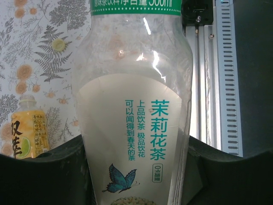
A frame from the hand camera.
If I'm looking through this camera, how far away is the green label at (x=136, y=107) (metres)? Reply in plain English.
The distance between the lens and the green label at (x=136, y=107) is 0.07m.

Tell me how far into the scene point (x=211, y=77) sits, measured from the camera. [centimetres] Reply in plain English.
Point (x=211, y=77) has a depth from the camera of 37cm.

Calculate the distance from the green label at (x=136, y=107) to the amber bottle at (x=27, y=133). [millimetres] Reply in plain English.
The distance of the green label at (x=136, y=107) from the amber bottle at (x=27, y=133) is about 331mm.

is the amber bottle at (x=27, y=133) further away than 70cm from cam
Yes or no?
No

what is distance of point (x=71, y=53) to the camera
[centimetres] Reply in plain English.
The distance from the camera to point (x=71, y=53) is 41cm.

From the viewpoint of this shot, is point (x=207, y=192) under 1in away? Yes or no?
No

